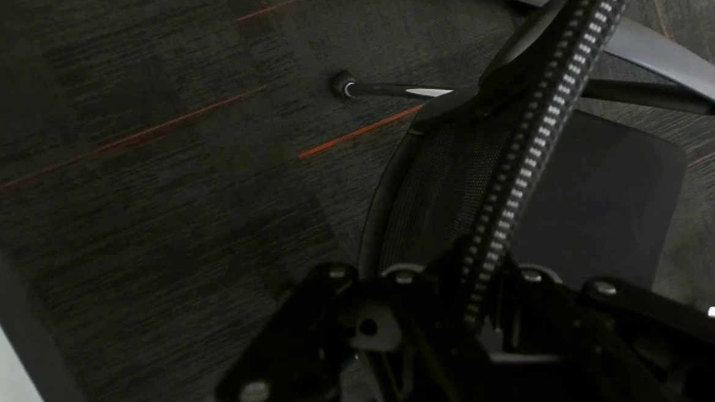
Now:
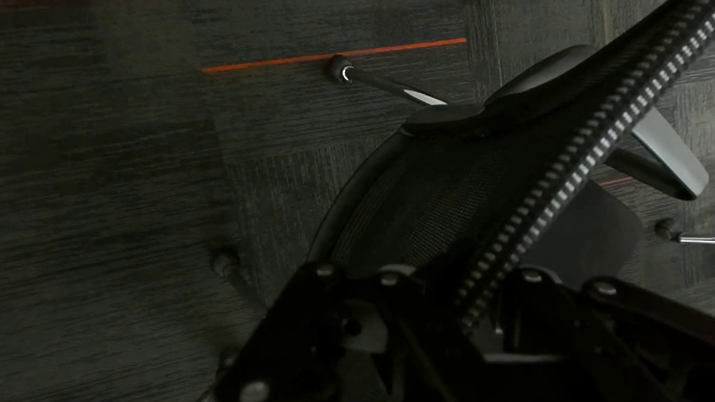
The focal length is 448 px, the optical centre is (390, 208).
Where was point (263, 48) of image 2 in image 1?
[346, 122]
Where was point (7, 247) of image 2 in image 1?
[170, 351]
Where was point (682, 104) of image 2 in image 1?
out of view
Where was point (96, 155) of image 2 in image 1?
[226, 253]
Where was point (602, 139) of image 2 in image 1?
moved
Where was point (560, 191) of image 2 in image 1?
moved
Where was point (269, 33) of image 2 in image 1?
[348, 107]
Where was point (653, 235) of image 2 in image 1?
out of view
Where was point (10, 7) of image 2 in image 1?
[134, 145]
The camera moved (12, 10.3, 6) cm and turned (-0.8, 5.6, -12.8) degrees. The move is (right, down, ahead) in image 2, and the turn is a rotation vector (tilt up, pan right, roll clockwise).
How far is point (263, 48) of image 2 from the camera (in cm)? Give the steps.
Match in image 1: (346, 122)
Lens distortion: small
Without the rotation = (346, 122) rotated by (0.8, -5.6, 12.8) degrees = (323, 102)
Parallax in x = 323 - 263 = 60 px
Pixels from centre = 323 - 390 = -67 px
Depth = (focal length · move right - pixels from centre · move ahead) / parallax = (448 · 12 - (-67) · 6) / 60 = (5376 - (-402)) / 60 = 5778 / 60 = 96.3 cm
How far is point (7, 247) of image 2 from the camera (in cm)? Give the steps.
Match in image 1: (170, 351)
Lens distortion: small
Without the rotation = (170, 351) rotated by (0.8, -5.6, 12.8) degrees = (86, 292)
Parallax in x = 86 - 7 = 79 px
Pixels from centre = 86 - 390 = -304 px
Depth = (focal length · move right - pixels from centre · move ahead) / parallax = (448 · 12 - (-304) · 6) / 79 = (5376 - (-1824)) / 79 = 7200 / 79 = 91.1 cm
